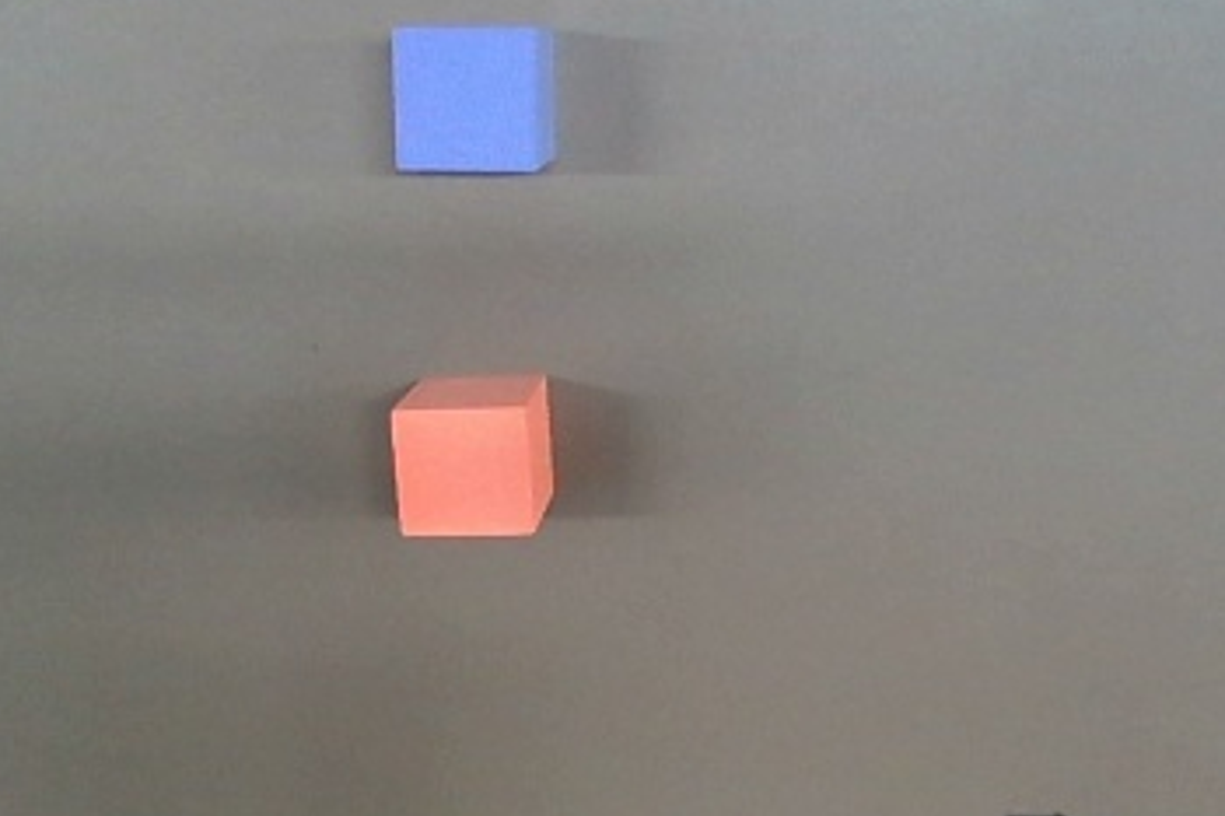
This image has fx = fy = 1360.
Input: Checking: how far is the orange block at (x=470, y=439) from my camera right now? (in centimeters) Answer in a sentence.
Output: From the viewpoint of this photo, the orange block at (x=470, y=439) is 60.4cm away.
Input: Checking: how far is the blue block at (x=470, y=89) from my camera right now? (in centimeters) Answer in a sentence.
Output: From the viewpoint of this photo, the blue block at (x=470, y=89) is 57.0cm away.
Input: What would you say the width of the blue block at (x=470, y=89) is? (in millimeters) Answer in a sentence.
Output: Edge to edge, the blue block at (x=470, y=89) spans 66mm.
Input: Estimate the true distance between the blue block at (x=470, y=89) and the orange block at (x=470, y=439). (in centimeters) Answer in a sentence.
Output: The distance separating the blue block at (x=470, y=89) and the orange block at (x=470, y=439) is roughly 15.4cm.
